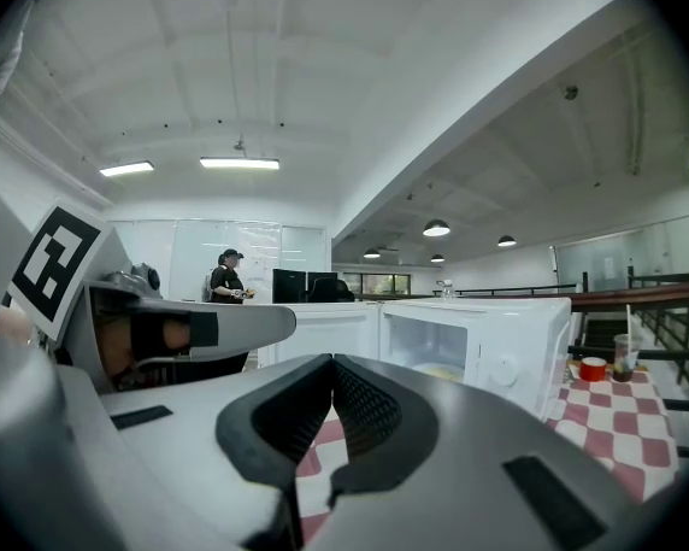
Operator: Is it the surface at 252,317 or the surface at 494,351 that's closer to the camera? Tell me briefly.
Robot: The surface at 252,317 sits closer.
Operator: Tell me how far into the scene the surface at 308,107 sits, measured from the camera. A rough figure will do. Tell me briefly.
Robot: 7 ft.
Operator: how far is the surface at 230,182 from the surface at 252,317 in real life
A rough figure will do. Tell me briefly.
Robot: I'd say 14 ft.
